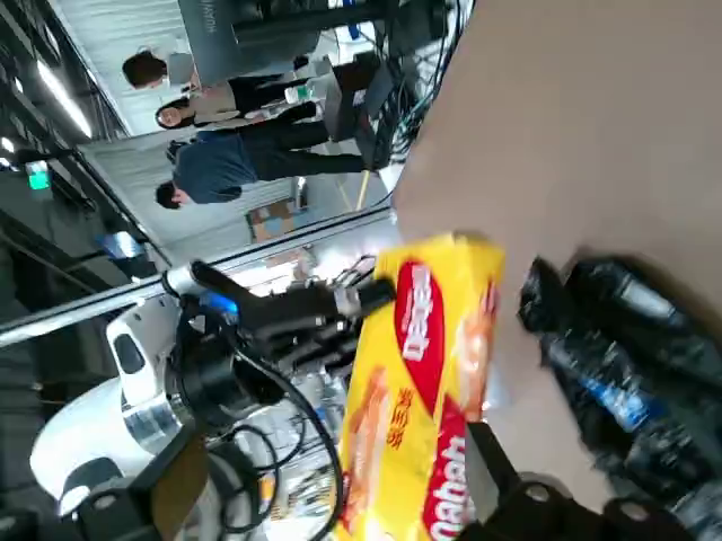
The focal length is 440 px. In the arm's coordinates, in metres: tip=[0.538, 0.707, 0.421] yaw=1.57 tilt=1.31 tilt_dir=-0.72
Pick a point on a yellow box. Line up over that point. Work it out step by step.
Yellow box: pixel (417, 389)
Going straight down, the gripper lands: right of the image
Error right in the image ≈ -0.025 m
Error up in the image ≈ -0.073 m
Image right, in the arm's axes = (cos(yaw), sin(yaw)) = (cos(1.57), sin(1.57)) = (0.001, 1.000)
Image up, in the arm's axes = (-sin(yaw), cos(yaw)) = (-1.000, 0.001)
Move = error right × image right + error up × image up = -0.025 × (0.001, 1.000) + (-0.073) × (-1.000, 0.001) = (0.073, -0.025) m
New position = tip + move = (0.538, 0.707) + (0.073, -0.025) = (0.611, 0.682) m
Length of the move = √(0.073² + (-0.025)²) = 0.077 m
Lined up already (within 0.02 m)? 0.077 ≥ 0.02, so no
